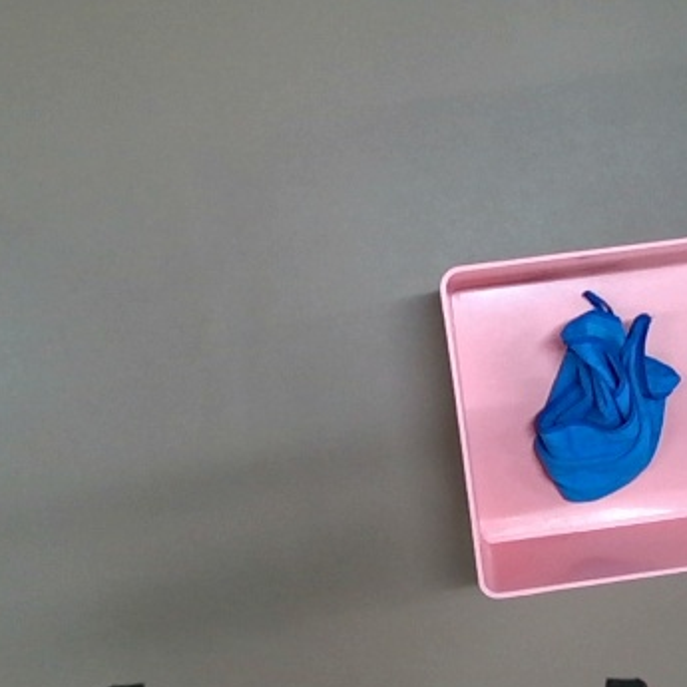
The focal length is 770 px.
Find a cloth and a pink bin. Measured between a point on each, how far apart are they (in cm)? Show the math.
Cloth: pixel (600, 413), depth ~ 61.4 cm
Pink bin: pixel (684, 550), depth ~ 59.4 cm
Offset across the image ~ 12.2 cm
Depth offset = 61.4 - 59.4 = 2.0 cm
Straight-line distance = sqrt(offset across the image**2 + depth offset**2) = sqrt(12.2**2 + 2.0**2) = 12.4 cm
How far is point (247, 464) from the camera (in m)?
0.643
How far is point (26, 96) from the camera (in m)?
0.603
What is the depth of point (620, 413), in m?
0.611
